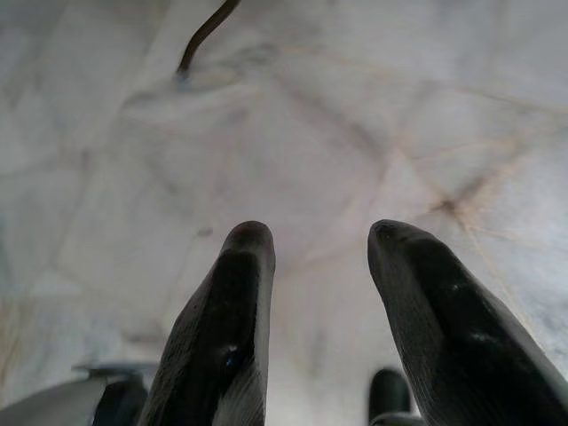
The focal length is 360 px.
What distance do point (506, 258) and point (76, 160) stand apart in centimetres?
95.6

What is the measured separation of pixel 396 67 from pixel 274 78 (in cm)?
27.3

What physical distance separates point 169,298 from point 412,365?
2.479 ft

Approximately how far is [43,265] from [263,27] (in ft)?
2.548

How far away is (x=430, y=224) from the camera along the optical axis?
0.639 metres

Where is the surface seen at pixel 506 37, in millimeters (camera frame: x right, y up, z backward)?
(499, 389, -788)

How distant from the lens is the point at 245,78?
83.2 centimetres

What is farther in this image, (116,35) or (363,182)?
(116,35)

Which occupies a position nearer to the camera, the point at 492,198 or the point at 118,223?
the point at 492,198

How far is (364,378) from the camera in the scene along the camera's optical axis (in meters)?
0.612

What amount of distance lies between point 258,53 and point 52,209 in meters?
0.629

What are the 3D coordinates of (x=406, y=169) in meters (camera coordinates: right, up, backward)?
(0.235, 0.079, -0.677)

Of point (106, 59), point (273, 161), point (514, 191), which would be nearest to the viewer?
point (514, 191)

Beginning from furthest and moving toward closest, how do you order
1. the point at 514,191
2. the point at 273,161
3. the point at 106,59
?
the point at 106,59 → the point at 273,161 → the point at 514,191

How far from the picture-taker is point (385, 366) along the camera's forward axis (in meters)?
0.608

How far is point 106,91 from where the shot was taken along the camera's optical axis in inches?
35.41

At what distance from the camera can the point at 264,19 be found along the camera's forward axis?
0.853 meters

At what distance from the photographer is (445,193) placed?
64.6 cm

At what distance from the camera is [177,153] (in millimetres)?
829

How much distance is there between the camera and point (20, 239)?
885 millimetres

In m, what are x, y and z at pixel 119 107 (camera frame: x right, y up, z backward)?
(-0.403, 0.258, -0.882)

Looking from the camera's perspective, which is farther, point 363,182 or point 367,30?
point 367,30

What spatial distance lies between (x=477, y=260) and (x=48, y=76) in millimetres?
1119
